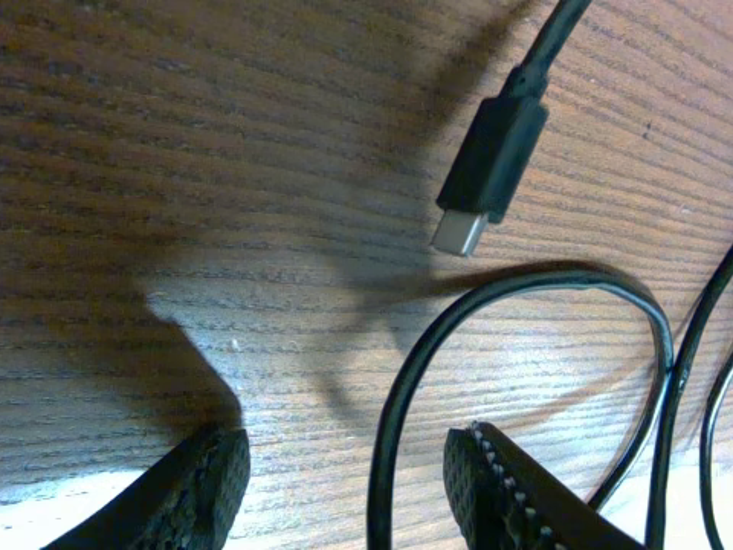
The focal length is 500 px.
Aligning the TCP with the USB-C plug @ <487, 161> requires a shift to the right.
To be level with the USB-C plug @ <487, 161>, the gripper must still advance 1 centimeter.
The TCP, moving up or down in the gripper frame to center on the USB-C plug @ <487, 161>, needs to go 5.3 cm up.
